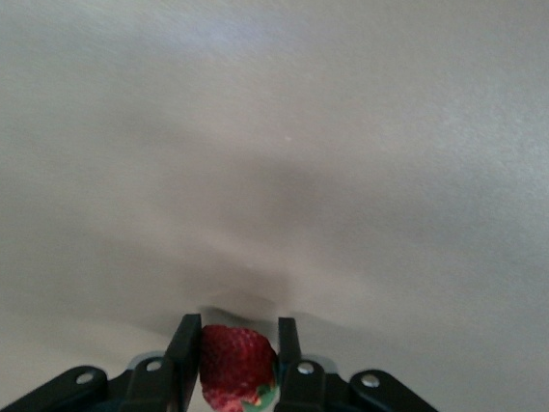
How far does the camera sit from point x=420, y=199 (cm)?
15.0 cm

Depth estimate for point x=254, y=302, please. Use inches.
6.4 in

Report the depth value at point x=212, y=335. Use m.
0.149 m

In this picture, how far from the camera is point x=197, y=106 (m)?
0.141 m

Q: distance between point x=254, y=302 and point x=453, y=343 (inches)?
3.6 in

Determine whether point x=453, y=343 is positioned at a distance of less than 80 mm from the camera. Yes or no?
no

